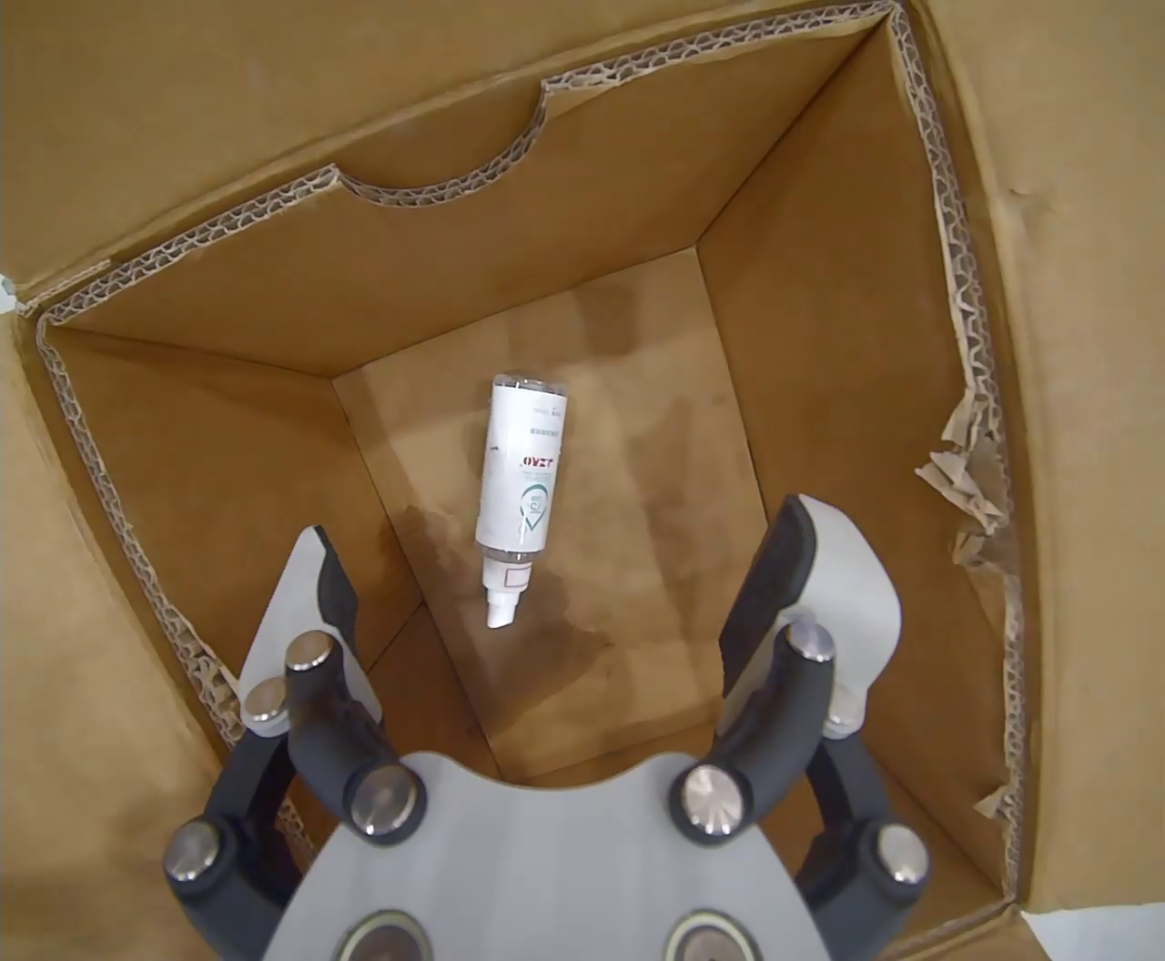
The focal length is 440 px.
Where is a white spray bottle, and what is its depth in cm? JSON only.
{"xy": [521, 468], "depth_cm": 21.8}
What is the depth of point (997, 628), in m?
0.118
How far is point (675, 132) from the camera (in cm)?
11.5
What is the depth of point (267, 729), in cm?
7.5
